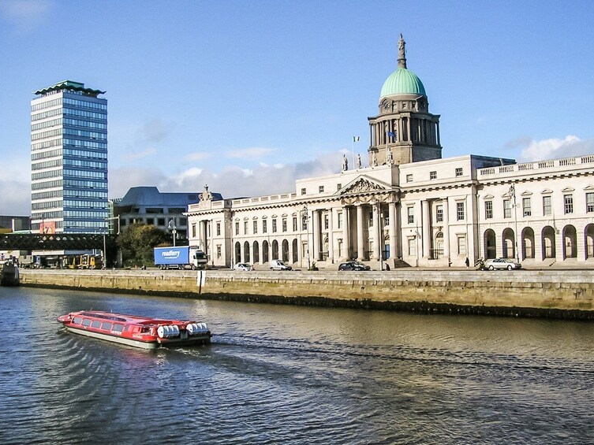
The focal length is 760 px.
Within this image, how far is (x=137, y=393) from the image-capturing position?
34811 mm

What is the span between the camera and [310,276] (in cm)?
7649

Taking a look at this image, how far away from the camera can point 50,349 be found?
160 ft

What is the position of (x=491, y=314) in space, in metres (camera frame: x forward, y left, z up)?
(59.00, -15.18, -7.19)

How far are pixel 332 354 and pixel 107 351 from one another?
48.5 ft

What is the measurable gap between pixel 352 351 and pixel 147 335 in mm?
13325

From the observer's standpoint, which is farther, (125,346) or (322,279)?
(322,279)

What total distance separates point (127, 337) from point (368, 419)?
24.5 m

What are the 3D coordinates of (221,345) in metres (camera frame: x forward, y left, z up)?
(47.39, 4.73, -7.69)

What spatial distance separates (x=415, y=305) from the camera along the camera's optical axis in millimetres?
64396

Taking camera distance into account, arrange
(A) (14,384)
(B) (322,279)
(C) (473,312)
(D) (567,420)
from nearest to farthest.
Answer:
(D) (567,420), (A) (14,384), (C) (473,312), (B) (322,279)

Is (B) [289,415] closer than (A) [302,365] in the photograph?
Yes

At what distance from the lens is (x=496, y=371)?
36.5m

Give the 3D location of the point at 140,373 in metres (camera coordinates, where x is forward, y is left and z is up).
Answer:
(39.69, 8.21, -7.92)

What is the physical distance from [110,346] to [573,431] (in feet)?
103

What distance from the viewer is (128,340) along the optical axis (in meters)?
49.4

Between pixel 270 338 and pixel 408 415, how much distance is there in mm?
20494

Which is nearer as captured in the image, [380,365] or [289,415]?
[289,415]

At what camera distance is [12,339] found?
5343 cm

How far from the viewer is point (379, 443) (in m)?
26.7

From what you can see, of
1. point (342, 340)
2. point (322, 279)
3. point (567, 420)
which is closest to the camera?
point (567, 420)

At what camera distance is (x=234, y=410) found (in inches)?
1231

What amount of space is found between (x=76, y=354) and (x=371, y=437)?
25.3 metres
